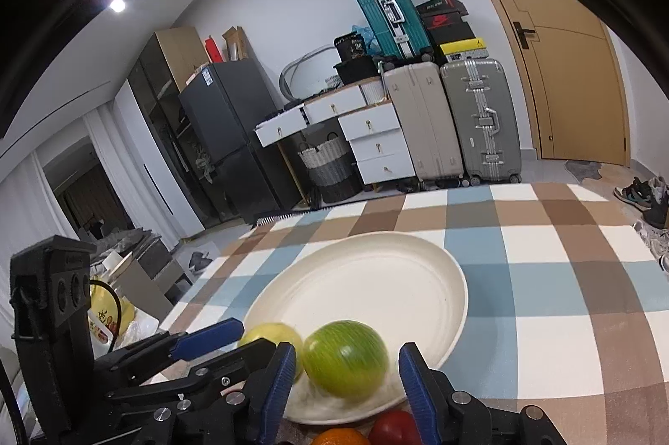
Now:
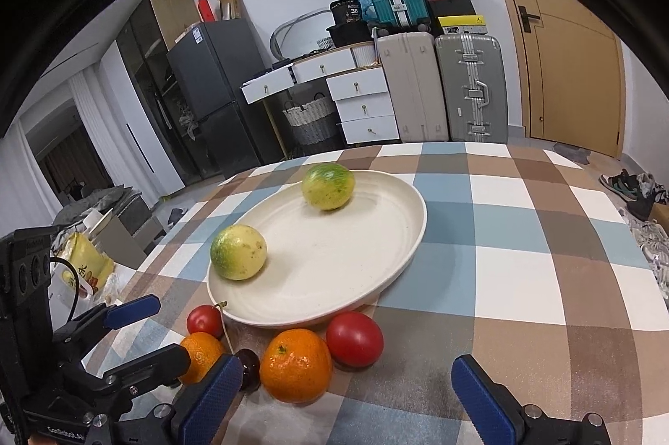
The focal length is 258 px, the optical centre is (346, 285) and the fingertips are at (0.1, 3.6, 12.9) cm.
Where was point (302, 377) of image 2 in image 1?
out of view
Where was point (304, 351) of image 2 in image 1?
out of view
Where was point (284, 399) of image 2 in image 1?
out of view
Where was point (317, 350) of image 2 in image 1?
out of view
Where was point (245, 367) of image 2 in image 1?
out of view
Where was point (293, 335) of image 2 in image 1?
[338, 438]
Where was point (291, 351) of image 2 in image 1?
out of view
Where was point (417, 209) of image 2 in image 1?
[454, 279]
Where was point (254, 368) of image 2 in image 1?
out of view
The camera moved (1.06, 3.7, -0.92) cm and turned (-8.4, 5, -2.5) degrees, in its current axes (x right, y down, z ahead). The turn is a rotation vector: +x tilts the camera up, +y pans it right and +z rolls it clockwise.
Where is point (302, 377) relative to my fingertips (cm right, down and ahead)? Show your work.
In image 1: out of view, so can't triangulate
Depth: about 13.0 cm
Right of the camera: about -2.3 cm
Down from the camera: about 4.9 cm
From the fingertips = (right, down, depth) - fingertips = (-2.3, 4.9, 13.0) - (0.1, 3.6, 12.9) = (-2.4, 1.3, 0.1) cm
Between the fingers? maybe
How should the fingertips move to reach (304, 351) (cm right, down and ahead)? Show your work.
In image 1: out of view, so can't triangulate
Depth: about 13.7 cm
Right of the camera = (x - centre x) * depth / focal length = (304 - 346) * 13.7 / 258 = -2.2 cm
Down from the camera = (y - centre y) * depth / focal length = (351 - 285) * 13.7 / 258 = 3.5 cm
From the fingertips = (right, down, depth) - fingertips = (-2.2, 3.5, 13.7) - (0.1, 3.6, 12.9) = (-2.3, -0.1, 0.8) cm
Between the fingers? maybe
